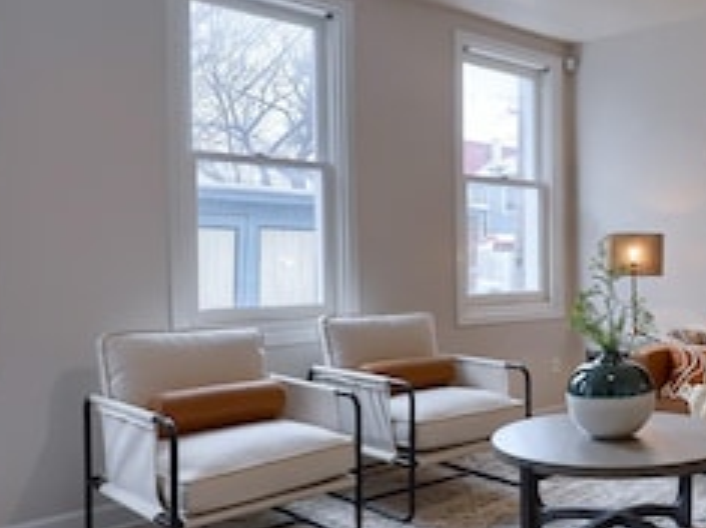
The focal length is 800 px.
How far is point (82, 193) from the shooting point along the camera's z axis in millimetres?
3873

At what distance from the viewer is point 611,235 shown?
4.82m

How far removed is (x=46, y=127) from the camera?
12.4 feet

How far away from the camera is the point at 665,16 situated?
15.6ft

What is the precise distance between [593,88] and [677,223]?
1196 mm

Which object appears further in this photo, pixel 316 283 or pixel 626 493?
pixel 316 283

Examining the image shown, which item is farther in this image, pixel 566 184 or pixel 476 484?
pixel 566 184

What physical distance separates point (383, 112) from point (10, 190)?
6.14 feet

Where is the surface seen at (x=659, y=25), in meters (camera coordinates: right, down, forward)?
(2.01, -1.58, 4.93)

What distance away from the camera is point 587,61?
5.45 metres

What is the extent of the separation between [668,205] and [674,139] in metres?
0.43

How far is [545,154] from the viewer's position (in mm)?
5480

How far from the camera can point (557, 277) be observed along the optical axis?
217 inches

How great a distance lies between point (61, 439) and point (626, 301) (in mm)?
3254

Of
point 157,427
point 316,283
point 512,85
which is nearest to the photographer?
point 157,427

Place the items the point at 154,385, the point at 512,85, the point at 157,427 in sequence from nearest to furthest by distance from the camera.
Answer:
the point at 157,427
the point at 154,385
the point at 512,85

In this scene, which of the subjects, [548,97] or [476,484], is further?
[548,97]

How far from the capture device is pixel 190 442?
330cm

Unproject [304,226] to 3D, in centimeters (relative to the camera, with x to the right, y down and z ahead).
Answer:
(-19, -20, 451)

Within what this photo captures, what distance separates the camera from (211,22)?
14.0 feet

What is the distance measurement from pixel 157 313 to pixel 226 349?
0.41 m

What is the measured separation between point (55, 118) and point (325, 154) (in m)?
1.28

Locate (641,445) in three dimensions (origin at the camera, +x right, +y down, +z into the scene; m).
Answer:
(1.03, 0.65, 2.68)
